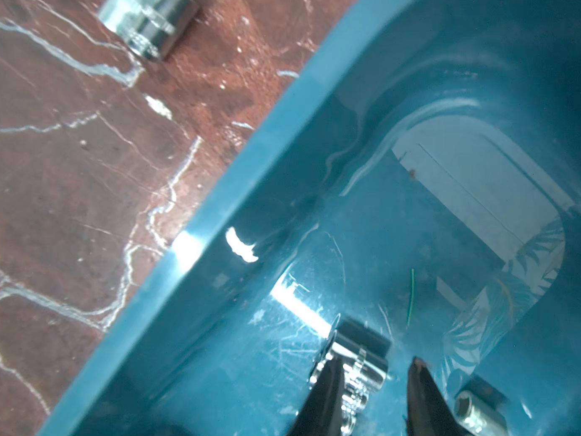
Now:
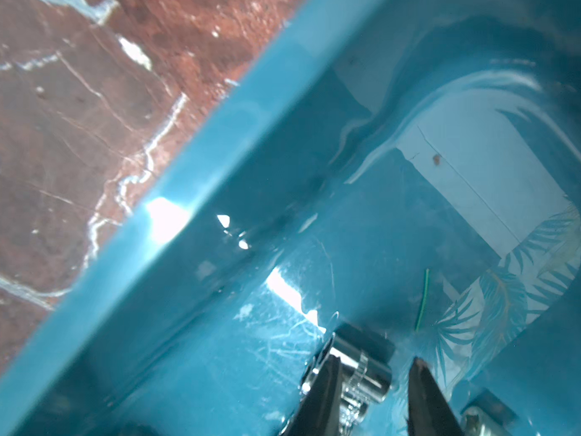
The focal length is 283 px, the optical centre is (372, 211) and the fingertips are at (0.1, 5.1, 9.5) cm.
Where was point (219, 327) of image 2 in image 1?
[236, 331]
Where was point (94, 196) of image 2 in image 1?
[128, 226]
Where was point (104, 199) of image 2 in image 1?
[137, 228]
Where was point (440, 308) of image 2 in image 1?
[429, 304]
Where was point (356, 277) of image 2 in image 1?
[351, 280]
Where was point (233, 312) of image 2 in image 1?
[248, 317]
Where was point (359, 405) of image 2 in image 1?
[361, 393]
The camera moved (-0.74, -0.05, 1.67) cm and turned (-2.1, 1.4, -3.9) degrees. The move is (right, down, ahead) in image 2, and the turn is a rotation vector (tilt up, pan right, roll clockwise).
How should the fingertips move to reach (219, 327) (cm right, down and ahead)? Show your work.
In image 1: (236, 331)
Lens distortion: small
Corrected for the turn = (236, 331) rotated by (2.1, -1.4, 3.9) degrees = (222, 311)
Disparity in y = 311 - 327 = -16 px
Pixels from centre = 311 - 211 = 100 px
Depth = (focal length × move down - pixels from centre × move ahead) / disparity = (283 × (-0.05) - 100 × 1.67) / (-16) = (-14.15 - 167) / (-16) = -181.15 / (-16) = 11.3 cm
Right of the camera ≈ -6.1 cm
Down from the camera ≈ 4.3 cm
Offset = (right, down, depth) - fingertips = (-6.1, 4.3, 11.3) - (0.1, 5.1, 9.5) = (-6.2, -0.8, 1.8) cm
If I closed now, would that point be between the fingertips? no
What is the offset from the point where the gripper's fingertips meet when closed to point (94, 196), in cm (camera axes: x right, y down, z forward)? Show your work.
In image 1: (128, 226)
Lens distortion: small
Corrected for the turn = (128, 226) rotated by (2.1, -1.4, 3.9) degrees = (116, 199)
Disparity in x = 116 - 94 = 22 px
Pixels from centre = 116 - 372 = -256 px
Depth = (focal length × move right - pixels from centre × move ahead) / disparity = (283 × (-0.74) - (-256) × 1.67) / 22 = (-209.42 - (-427.52)) / 22 = 218.1 / 22 = 9.9 cm
Right of the camera = (x - centre x) × depth / focal length = (94 - 372) × 9.9 / 283 = -9.7 cm
Down from the camera = (y - centre y) × depth / focal length = (196 - 211) × 9.9 / 283 = -0.5 cm
Offset = (right, down, depth) - fingertips = (-9.7, -0.5, 9.9) - (0.1, 5.1, 9.5) = (-9.8, -5.6, 0.4) cm
If I closed now, would that point be between the fingertips? no
